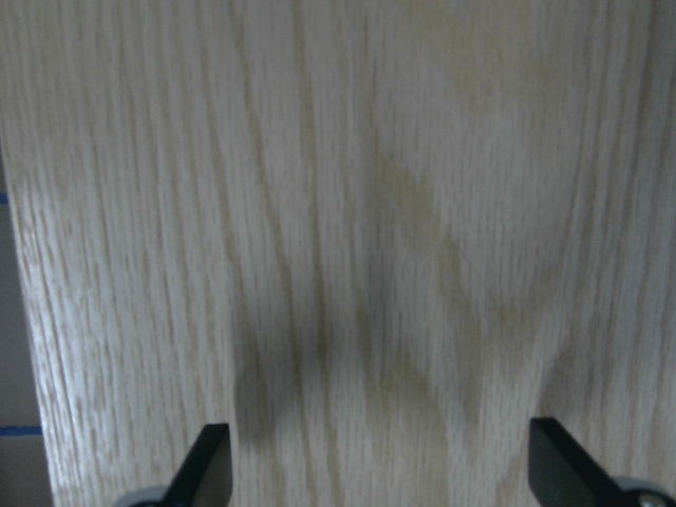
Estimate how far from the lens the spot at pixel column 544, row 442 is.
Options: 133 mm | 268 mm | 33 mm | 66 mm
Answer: 133 mm
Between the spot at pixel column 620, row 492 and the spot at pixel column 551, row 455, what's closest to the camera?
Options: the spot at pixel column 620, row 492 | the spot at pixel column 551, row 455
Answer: the spot at pixel column 620, row 492
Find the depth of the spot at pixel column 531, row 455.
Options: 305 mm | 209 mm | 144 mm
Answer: 144 mm
